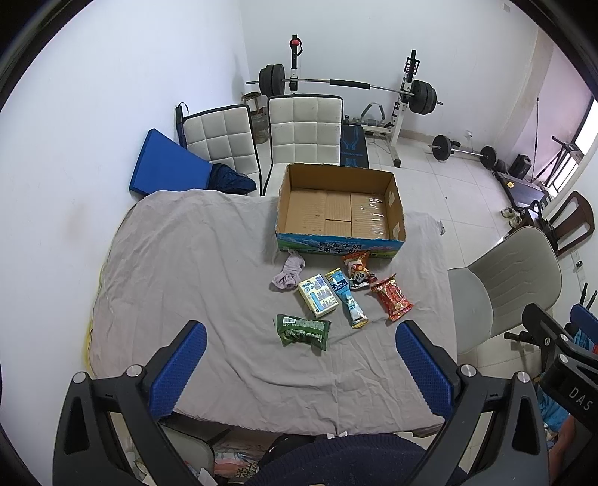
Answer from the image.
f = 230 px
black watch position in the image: Not visible
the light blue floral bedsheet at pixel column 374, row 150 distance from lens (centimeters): No light blue floral bedsheet visible
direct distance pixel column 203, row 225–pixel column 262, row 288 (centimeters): 28.8
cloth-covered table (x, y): column 168, row 262
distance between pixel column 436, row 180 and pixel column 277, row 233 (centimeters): 197.6
